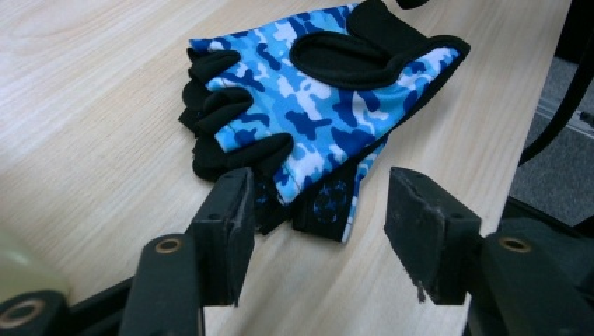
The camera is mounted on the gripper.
The z-distance from the camera to pixel [259, 91] is 5 inches.
Pixel [236, 161] sits 5 inches from the camera.
The estimated depth of pixel [224, 171] from the camera is 5 inches.
Pixel [484, 140] sits 6 inches from the camera.
Seen from the camera, pixel [109, 91] lies at a depth of 6 inches.
